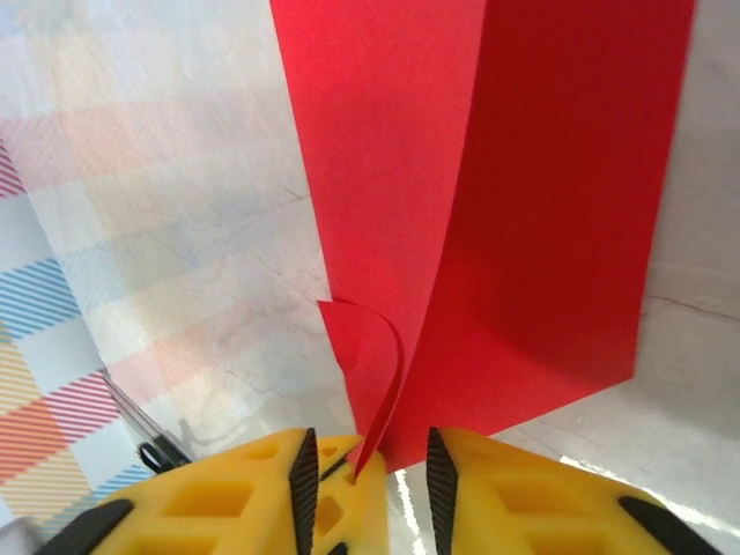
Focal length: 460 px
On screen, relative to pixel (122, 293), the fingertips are lower.
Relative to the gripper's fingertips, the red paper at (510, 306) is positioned 3.2 centimetres to the right, 2.0 centimetres up and 2.4 centimetres forward.
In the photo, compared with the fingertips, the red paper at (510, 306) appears higher.
